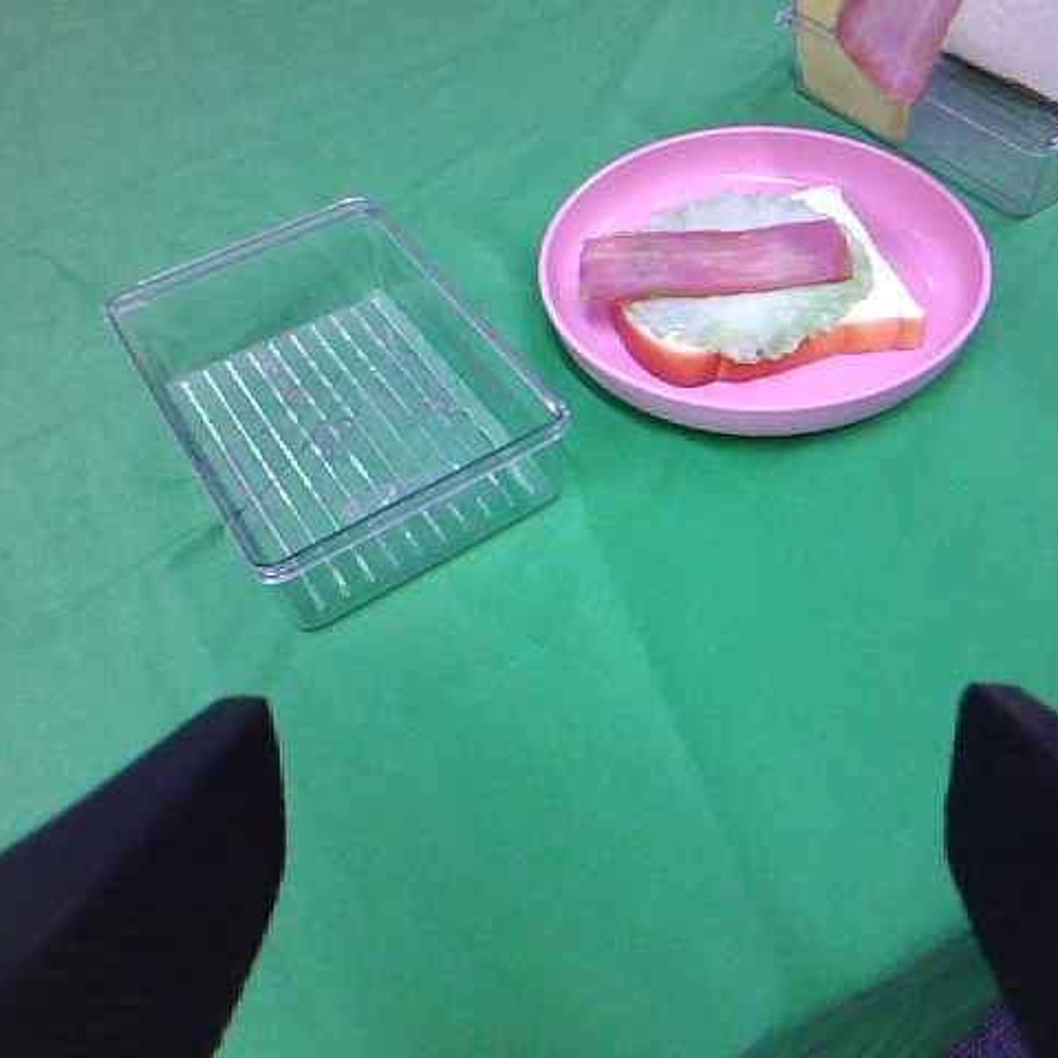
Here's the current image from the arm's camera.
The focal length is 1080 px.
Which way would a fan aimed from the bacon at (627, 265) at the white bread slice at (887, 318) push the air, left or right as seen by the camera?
right
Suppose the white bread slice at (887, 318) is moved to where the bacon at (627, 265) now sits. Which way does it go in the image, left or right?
left
